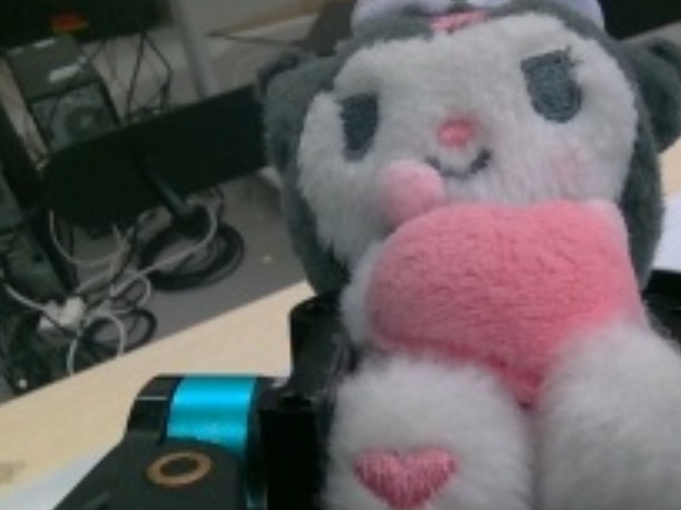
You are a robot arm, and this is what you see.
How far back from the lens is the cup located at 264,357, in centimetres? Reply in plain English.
I can't see the cup here.

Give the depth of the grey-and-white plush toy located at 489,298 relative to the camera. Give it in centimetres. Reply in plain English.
Depth: 6.6 cm.

